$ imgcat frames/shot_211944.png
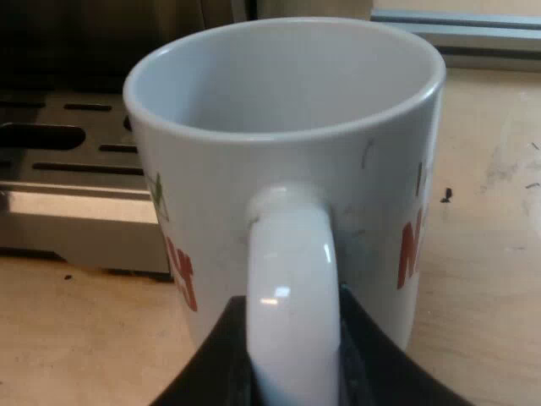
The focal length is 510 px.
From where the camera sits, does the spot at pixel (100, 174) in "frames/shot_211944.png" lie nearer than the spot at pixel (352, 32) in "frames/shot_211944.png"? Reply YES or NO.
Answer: NO
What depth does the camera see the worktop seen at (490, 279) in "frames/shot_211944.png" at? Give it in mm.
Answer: Looks like 298 millimetres.
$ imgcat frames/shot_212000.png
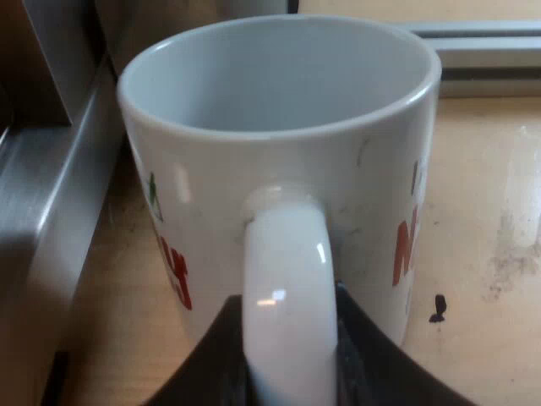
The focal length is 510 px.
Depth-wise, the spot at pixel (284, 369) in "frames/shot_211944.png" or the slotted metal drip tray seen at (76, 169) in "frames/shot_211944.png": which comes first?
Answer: the spot at pixel (284, 369) in "frames/shot_211944.png"
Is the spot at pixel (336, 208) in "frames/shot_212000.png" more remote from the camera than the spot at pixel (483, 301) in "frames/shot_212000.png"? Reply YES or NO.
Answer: NO
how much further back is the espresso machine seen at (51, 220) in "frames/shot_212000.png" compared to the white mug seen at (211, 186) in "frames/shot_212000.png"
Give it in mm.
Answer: Estimated 56 millimetres.
